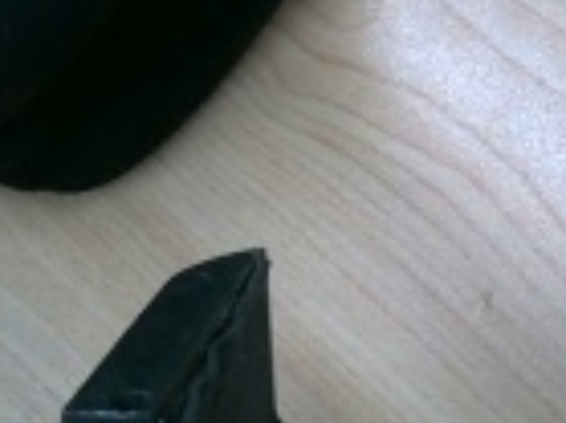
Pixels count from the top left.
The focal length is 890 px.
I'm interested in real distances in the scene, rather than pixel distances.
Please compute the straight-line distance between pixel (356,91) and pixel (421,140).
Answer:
13 millimeters
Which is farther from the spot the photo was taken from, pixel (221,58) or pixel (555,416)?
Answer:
pixel (221,58)
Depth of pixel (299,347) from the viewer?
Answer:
134 millimeters
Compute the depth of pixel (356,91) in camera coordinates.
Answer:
140 millimeters
